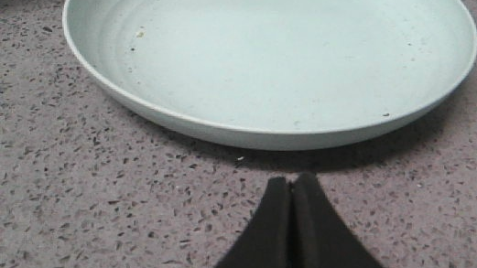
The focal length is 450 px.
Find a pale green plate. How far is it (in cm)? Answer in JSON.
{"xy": [251, 38], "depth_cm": 24.5}
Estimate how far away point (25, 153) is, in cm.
17.2
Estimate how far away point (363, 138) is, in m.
0.172
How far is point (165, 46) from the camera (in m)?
0.233
